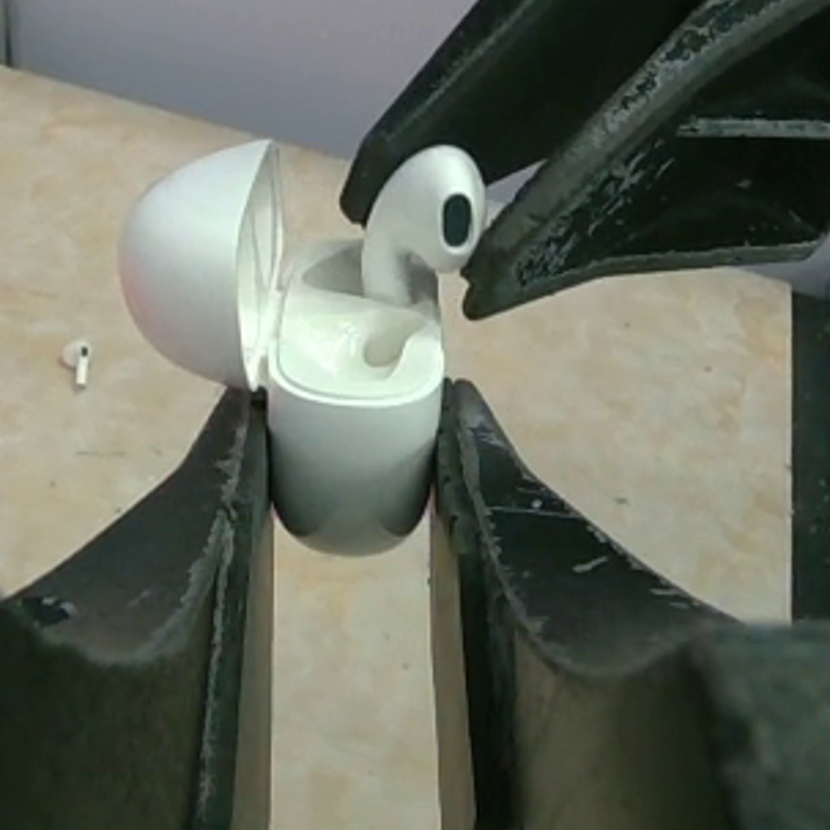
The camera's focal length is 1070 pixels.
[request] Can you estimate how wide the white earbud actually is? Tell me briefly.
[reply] Around 1.3cm, I'd say.
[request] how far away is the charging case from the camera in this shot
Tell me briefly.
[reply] It's about 11.9cm away.
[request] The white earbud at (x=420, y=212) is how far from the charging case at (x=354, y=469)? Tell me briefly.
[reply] About 3.1cm apart.
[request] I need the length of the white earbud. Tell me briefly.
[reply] around 2.0cm
